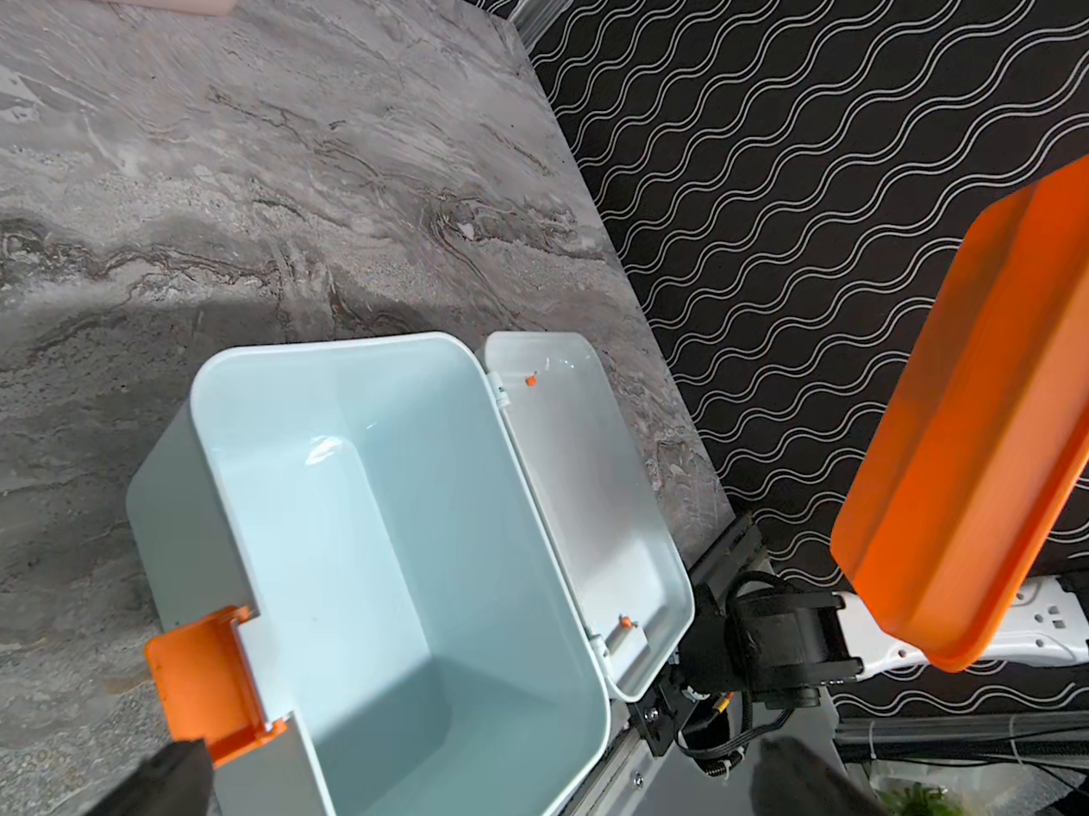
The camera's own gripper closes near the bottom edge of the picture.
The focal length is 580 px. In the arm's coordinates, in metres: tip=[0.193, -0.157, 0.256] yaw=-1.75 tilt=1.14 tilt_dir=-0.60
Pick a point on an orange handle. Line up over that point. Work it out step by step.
Orange handle: pixel (195, 657)
Going straight down, the gripper lands at: (124, 786)
Gap right in the image ≈ -0.012 m, after correcting for the viewing angle (in raw pixels, the point is right of the landing spot)
Gap up in the image ≈ 0.035 m
Image right, in the arm's axes = (cos(yaw), sin(yaw)) = (cos(-1.75), sin(-1.75)) = (-0.178, -0.984)
Image up, in the arm's axes = (-sin(yaw), cos(yaw)) = (0.984, -0.178)
Move = gap right × image right + gap up × image up = -0.012 × (-0.178, -0.984) + 0.035 × (0.984, -0.178) = (0.037, 0.006) m
Goal = tip + move = (0.193, -0.157) + (0.037, 0.006) = (0.230, -0.151) m
Length of the move = √(0.037² + 0.006²) = 0.037 m
Already lined up (within 0.02 m)? 0.037 ≥ 0.02, so no
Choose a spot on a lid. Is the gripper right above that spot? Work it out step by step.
Lid: pixel (1074, 255)
Going straight down, the gripper lands at: (124, 786)
Gap right in the image ≈ 0.213 m
Gap up in the image ≈ 0.172 m
Image right, in the arm's axes = (cos(yaw), sin(yaw)) = (cos(-1.75), sin(-1.75)) = (-0.178, -0.984)
Image up, in the arm's axes = (-sin(yaw), cos(yaw)) = (0.984, -0.178)
Move = gap right × image right + gap up × image up = 0.213 × (-0.178, -0.984) + 0.172 × (0.984, -0.178) = (0.131, -0.240) m
Goal = tip + move = (0.193, -0.157) + (0.131, -0.240) = (0.324, -0.397) m
Length of the move = √(0.131² + (-0.240)²) = 0.273 m
Lined up (within 0.02 m)? 0.273 ≥ 0.02, so no
